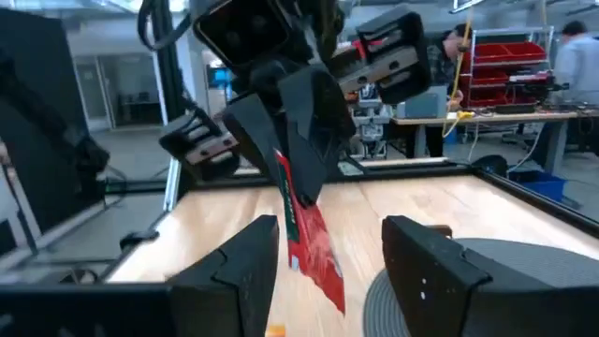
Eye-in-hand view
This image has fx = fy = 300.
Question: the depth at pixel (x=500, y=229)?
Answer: 49.0 cm

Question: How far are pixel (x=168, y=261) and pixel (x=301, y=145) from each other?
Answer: 38.3 cm

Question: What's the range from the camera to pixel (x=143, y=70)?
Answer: 446.6 cm

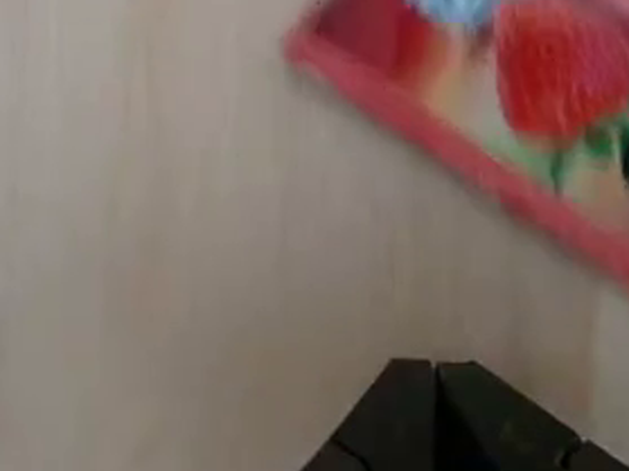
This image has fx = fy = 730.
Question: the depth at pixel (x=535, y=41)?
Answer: 9.6 cm

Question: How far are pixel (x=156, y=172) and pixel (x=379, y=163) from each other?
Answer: 3.5 cm

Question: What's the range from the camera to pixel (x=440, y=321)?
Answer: 10.2 cm

